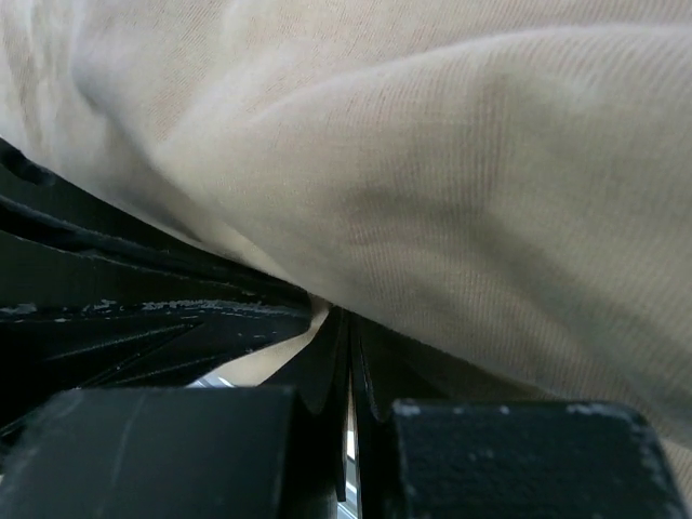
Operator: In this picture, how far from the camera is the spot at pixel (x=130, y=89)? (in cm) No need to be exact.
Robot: about 14 centimetres
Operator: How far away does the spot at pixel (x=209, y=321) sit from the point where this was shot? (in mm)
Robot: about 108 millimetres
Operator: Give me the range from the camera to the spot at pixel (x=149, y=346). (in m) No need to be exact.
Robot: about 0.10 metres
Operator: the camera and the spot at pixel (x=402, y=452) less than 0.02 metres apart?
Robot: no
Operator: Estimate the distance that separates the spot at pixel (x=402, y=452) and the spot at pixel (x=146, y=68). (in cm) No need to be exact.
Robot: about 15 centimetres
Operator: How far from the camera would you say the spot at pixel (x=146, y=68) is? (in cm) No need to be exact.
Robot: about 14 centimetres
